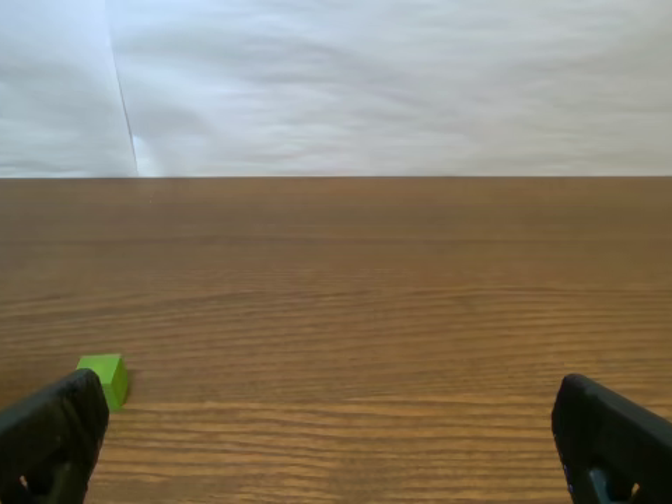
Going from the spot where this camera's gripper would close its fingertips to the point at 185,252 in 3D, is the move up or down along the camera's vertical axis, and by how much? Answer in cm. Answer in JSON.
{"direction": "up", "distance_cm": 3.1}

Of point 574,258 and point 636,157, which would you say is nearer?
point 574,258

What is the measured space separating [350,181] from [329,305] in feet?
0.860

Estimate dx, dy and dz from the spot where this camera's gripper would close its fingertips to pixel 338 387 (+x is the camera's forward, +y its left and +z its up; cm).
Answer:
(22.0, -0.3, -6.3)

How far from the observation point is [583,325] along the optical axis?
38.2cm

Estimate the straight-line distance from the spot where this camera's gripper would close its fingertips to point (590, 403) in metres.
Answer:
0.051

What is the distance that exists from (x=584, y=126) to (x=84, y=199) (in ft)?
2.132

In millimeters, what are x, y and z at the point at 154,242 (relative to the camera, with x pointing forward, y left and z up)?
(473, 189, 9)

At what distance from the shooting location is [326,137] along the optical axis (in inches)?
23.85

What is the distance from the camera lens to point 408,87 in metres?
0.577

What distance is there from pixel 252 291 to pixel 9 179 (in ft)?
1.405

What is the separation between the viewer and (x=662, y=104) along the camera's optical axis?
0.606 m

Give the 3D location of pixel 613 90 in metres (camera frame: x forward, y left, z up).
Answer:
(0.592, -0.356, 0.207)

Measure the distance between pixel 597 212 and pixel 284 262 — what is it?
38.4cm

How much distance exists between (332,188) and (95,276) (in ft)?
0.981

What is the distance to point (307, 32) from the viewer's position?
21.15 inches

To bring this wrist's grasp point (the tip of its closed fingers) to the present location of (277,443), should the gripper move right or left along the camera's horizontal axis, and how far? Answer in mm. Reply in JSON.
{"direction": "left", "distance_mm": 34}

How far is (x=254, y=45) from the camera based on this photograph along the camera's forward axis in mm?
541

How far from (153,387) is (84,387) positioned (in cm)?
24.8

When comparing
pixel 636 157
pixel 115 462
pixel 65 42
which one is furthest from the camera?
pixel 636 157

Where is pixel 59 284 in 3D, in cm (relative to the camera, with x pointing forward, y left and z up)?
(41.0, 25.2, -3.0)

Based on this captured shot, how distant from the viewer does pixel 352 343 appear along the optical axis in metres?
0.357

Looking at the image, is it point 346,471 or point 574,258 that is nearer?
point 346,471

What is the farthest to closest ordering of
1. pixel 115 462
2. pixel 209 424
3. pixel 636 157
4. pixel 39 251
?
pixel 636 157
pixel 39 251
pixel 209 424
pixel 115 462

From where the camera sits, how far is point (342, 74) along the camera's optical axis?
56.5 centimetres

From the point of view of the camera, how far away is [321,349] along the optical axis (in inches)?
13.77
